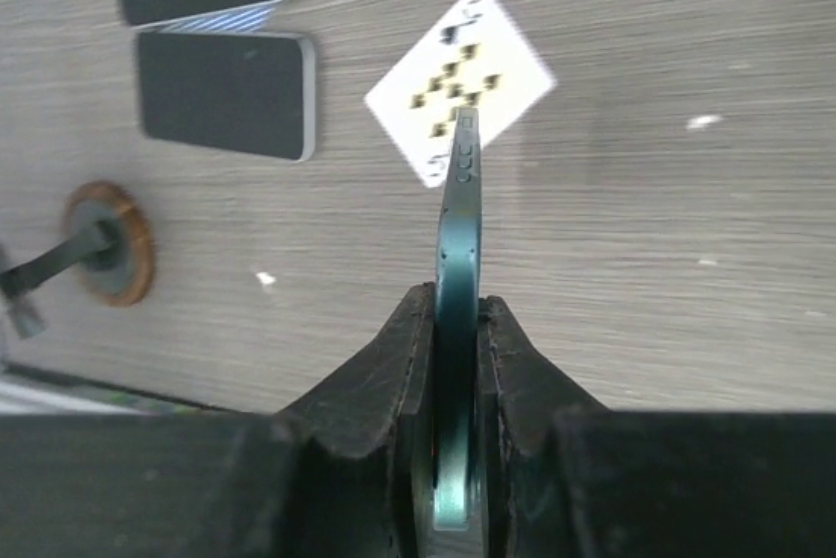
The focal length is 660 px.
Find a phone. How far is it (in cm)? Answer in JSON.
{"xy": [227, 85], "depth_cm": 39.2}
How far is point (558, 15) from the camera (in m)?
0.30
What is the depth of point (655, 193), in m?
0.30
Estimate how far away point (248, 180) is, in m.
0.41
